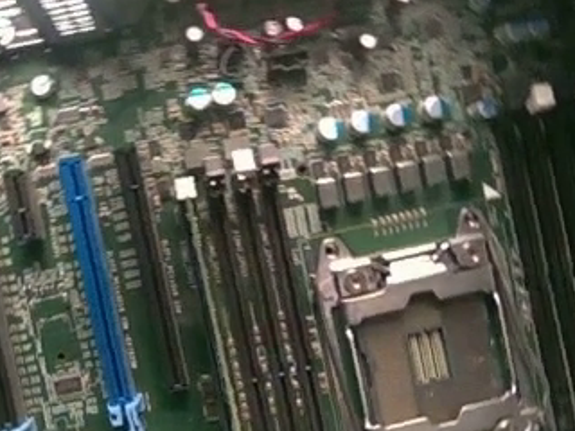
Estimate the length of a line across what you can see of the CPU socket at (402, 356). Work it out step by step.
Physical span ≈ 7.4 cm
Endpoints: (334, 373), (518, 330)
Span in the image = √((518 - 334)² + (373 - 330)²) = 189 px
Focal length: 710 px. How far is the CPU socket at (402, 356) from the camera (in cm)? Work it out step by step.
Depth = focal length · physical span / span in the image = 710 · 7.4 / 189 = 27.8 cm
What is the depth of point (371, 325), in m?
0.27
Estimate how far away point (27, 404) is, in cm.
26.2
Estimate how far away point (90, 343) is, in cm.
26.4
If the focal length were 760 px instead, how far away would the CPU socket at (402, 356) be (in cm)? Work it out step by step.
Depth = focal length · physical span / span in the image = 760 · 7.4 / 189 = 29.8 cm
